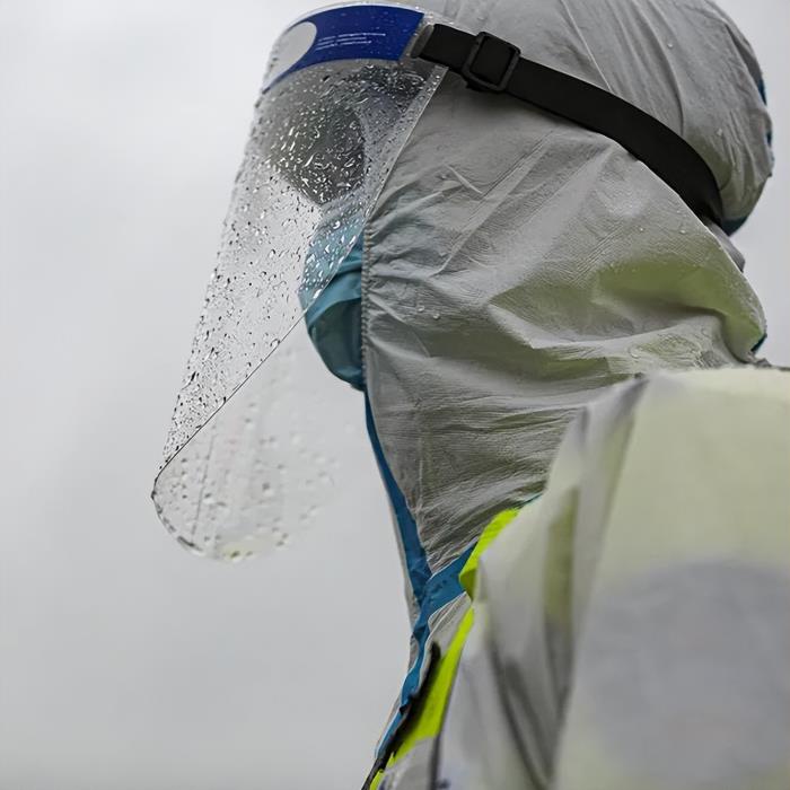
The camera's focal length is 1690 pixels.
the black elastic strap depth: 67 centimeters
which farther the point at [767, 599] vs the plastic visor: the plastic visor
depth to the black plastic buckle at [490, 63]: 68 centimeters
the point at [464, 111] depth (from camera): 69 centimeters
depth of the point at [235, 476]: 68 centimeters
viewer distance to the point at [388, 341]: 67 centimeters
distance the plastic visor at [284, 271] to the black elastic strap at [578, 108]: 14 centimeters
